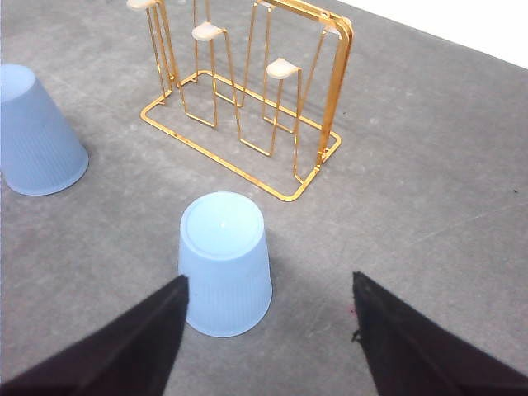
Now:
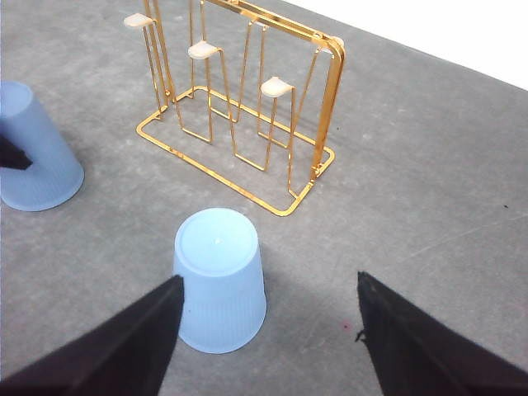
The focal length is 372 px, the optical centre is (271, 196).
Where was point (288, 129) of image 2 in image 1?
[294, 114]
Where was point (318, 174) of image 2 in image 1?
[324, 159]
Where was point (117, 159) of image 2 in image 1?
[122, 144]
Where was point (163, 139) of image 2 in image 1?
[168, 124]
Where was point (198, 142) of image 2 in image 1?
[203, 127]
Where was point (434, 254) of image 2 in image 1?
[442, 239]
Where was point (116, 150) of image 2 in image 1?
[121, 135]
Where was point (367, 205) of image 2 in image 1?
[374, 191]
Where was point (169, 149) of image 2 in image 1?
[173, 134]
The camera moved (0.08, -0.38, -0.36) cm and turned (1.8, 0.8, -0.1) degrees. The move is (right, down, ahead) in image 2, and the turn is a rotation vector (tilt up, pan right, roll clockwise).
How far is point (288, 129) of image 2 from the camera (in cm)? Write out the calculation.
Same point in image 1: (294, 114)
Lens distortion: small
With the camera's turn undone = (294, 114) rotated by (-1.8, -0.8, 0.1) degrees = (289, 126)
Disparity in y = 126 − 129 = -3 px, too small to triangulate
Estimated depth ≈ 49.6 cm
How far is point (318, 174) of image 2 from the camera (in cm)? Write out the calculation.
Same point in image 1: (324, 159)
Lens distortion: small
With the camera's turn undone = (324, 159) rotated by (-1.8, -0.8, 0.1) degrees = (319, 171)
Disparity in y = 171 − 174 = -3 px, too small to triangulate
Estimated depth ≈ 43.8 cm
